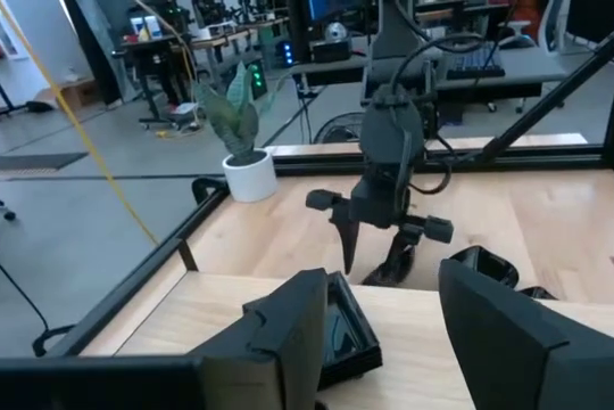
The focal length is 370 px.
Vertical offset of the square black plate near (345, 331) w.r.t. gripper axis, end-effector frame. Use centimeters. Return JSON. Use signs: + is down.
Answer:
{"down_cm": 7.6}
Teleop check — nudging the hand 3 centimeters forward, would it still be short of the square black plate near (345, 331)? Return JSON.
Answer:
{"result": true}
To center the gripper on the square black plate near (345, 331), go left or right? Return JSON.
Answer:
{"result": "left"}
